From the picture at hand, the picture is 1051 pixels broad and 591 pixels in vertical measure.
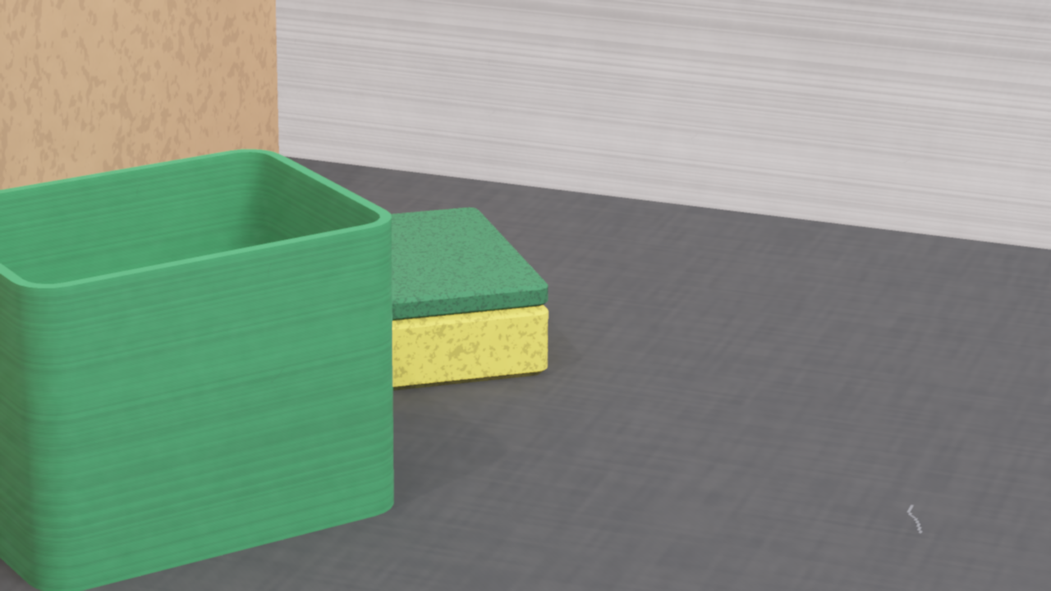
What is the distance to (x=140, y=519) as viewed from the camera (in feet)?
1.990

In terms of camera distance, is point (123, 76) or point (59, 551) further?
point (123, 76)

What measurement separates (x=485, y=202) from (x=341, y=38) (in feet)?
0.675

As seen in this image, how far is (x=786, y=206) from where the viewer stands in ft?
3.300

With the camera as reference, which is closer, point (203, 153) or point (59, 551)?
point (59, 551)

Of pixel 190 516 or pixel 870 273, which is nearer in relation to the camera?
pixel 190 516

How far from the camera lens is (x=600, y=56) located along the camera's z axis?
1012 mm

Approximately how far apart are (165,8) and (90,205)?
13.2cm

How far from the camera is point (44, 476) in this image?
593 millimetres

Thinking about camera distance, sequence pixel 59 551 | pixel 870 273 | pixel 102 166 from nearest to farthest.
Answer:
pixel 59 551 < pixel 102 166 < pixel 870 273

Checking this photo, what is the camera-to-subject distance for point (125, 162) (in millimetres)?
756

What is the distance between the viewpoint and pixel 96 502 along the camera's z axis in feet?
1.966

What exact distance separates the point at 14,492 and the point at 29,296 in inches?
1.95

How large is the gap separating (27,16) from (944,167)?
0.398 meters

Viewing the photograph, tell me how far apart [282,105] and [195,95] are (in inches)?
10.54

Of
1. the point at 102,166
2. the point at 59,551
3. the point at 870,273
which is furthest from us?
the point at 870,273

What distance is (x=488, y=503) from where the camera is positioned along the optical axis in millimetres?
649

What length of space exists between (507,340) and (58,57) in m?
0.136

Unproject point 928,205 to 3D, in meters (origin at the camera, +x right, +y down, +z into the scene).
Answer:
(0.143, -0.032, 0.987)

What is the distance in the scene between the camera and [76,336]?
58.4 cm

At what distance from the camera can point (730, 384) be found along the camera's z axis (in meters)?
0.720

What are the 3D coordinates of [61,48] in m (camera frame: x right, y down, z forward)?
(-0.119, -0.063, 0.711)

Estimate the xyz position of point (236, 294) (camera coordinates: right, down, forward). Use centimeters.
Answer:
(-6.3, 0.0, 60.3)
